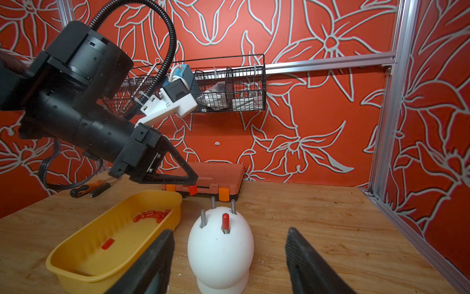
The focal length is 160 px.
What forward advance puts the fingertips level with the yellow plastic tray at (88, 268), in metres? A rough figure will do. 0.13 metres
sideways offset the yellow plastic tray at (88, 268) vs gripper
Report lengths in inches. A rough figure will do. left by 11 inches
